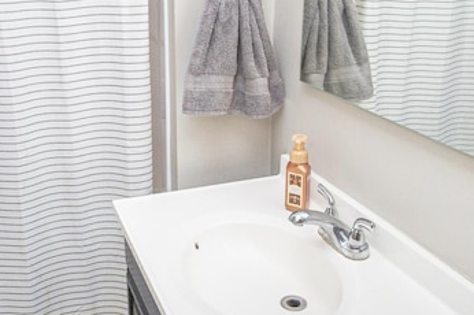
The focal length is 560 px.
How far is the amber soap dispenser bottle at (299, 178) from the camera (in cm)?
139.4
